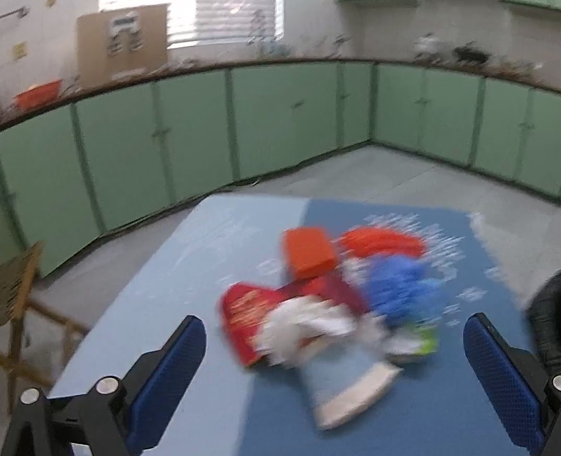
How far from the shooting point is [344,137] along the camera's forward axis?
2355mm

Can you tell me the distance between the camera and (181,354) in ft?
0.319

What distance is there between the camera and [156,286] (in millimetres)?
437

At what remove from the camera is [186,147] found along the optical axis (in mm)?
1621

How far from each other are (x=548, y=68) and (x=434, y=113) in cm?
104.0

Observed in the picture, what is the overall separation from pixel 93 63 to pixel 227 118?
2.745 ft

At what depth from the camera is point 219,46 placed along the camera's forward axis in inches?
77.54

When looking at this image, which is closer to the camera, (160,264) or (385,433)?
(385,433)

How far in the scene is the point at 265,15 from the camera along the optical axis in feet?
6.774

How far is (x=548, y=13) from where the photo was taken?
3.898ft

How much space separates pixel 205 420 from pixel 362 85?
249.4cm

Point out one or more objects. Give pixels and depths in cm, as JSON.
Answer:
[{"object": "trash", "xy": [329, 308], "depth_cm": 27.8}, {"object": "blue wad", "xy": [400, 287], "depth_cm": 29.7}, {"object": "red wrapper", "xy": [246, 314], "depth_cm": 33.5}, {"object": "orange box", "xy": [310, 252], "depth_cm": 42.8}]

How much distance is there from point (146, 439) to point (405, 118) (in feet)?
8.401

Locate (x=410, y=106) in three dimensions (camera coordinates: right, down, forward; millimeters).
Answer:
(966, -930, 2166)

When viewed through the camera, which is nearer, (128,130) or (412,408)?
(412,408)

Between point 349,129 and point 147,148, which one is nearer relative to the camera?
point 147,148

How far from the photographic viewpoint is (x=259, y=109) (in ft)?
5.886

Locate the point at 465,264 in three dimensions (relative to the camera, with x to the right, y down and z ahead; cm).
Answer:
(27.2, 5.6, 41.5)
